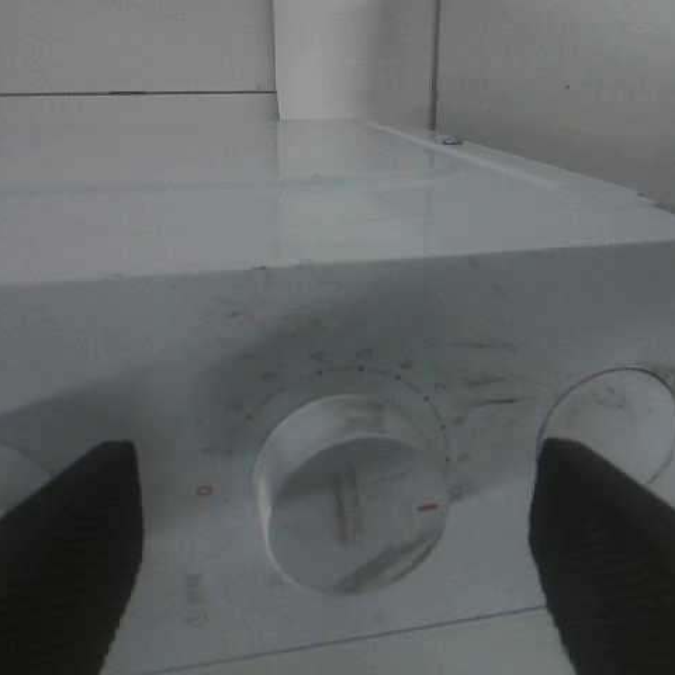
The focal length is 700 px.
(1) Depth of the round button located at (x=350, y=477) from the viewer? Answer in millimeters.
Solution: 135 mm.
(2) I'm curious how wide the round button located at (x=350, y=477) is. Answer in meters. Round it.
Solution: 0.04 m.
